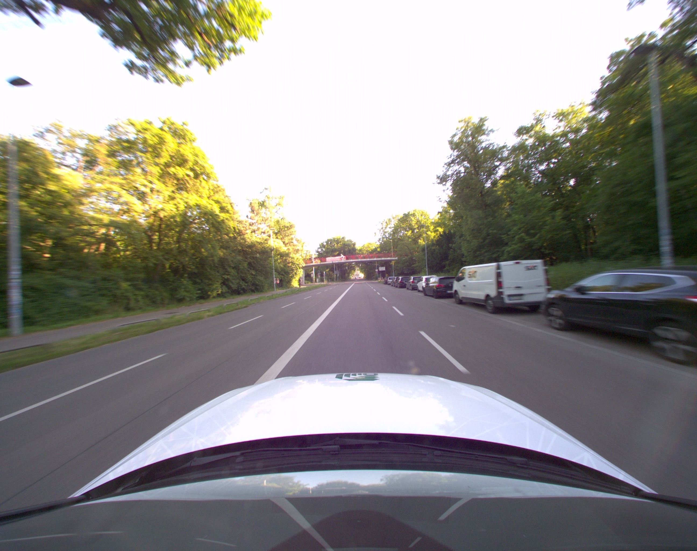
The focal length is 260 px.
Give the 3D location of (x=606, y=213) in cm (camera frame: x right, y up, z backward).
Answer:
(1294, 307, -1334)

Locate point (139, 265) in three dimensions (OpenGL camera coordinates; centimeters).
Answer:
(-1223, 45, -1494)

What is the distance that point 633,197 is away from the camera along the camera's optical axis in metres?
11.5

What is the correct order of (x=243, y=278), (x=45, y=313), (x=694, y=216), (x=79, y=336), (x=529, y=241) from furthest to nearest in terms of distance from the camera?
1. (x=243, y=278)
2. (x=529, y=241)
3. (x=694, y=216)
4. (x=45, y=313)
5. (x=79, y=336)

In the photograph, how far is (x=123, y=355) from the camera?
6030 mm

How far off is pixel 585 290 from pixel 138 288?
20.5 meters

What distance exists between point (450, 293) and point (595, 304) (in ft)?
35.5

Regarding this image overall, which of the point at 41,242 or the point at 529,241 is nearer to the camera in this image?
the point at 41,242

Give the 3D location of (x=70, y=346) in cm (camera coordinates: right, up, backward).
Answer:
(-754, -191, -695)

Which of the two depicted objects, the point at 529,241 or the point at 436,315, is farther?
the point at 529,241

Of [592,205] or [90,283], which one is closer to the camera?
[90,283]

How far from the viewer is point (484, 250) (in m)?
23.2

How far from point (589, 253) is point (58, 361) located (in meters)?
30.9

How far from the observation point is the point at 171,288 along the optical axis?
728 inches

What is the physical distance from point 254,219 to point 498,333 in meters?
35.3

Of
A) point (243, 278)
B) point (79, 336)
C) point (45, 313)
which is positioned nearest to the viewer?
point (79, 336)

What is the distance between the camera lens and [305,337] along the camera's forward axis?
6741 mm

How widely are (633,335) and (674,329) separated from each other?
4.15ft

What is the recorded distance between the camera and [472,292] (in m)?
11.7

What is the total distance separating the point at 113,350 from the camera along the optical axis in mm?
6772

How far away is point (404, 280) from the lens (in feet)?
107

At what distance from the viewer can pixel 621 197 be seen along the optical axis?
12.3 m

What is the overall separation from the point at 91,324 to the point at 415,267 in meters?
51.8
